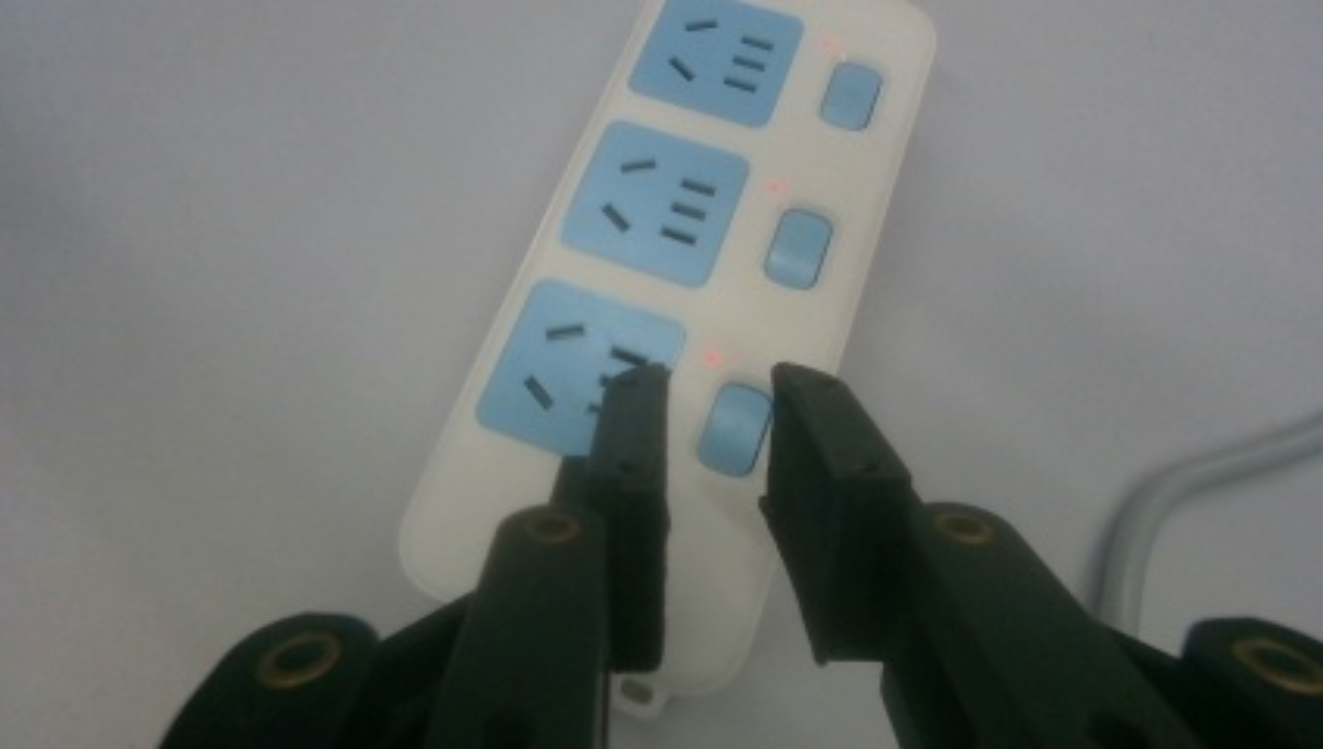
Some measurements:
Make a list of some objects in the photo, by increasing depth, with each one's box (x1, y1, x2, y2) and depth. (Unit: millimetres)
1. white blue power strip: [403, 0, 933, 715]; 148 mm
2. gray cable: [1098, 412, 1323, 634]; 151 mm

